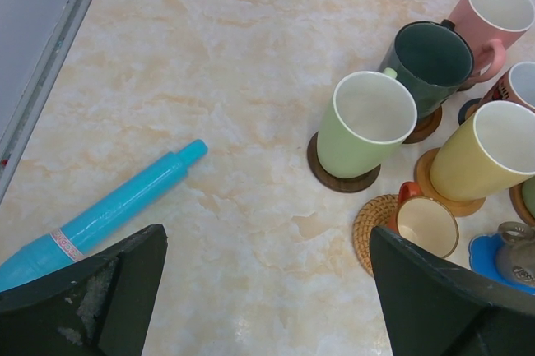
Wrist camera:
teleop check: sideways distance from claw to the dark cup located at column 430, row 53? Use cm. Roughly 19.3 centimeters to the right for the dark cup located at column 430, row 53.
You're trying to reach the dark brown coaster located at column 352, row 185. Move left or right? Looks like right.
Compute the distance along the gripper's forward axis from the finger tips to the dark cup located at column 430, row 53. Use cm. About 30.9 centimeters.
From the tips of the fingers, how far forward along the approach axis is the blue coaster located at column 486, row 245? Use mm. 132 millimeters along the approach axis.
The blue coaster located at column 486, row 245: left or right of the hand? For the blue coaster located at column 486, row 245, it's right.
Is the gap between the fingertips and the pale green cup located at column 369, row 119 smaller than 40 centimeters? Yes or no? Yes.
